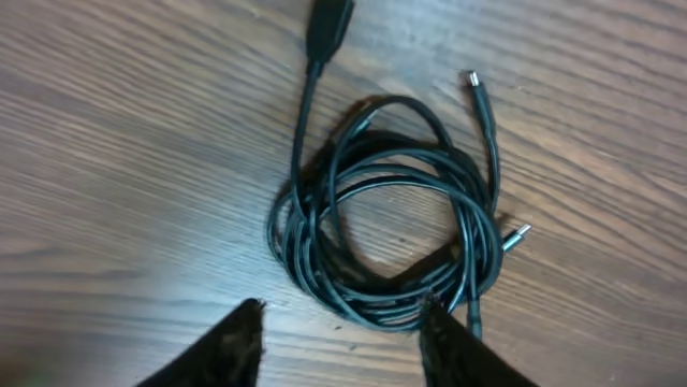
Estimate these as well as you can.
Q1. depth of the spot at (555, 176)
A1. Approx. 198 mm.

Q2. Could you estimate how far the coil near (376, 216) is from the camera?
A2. Approx. 203 mm.

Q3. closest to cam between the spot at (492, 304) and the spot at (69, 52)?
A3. The spot at (69, 52).

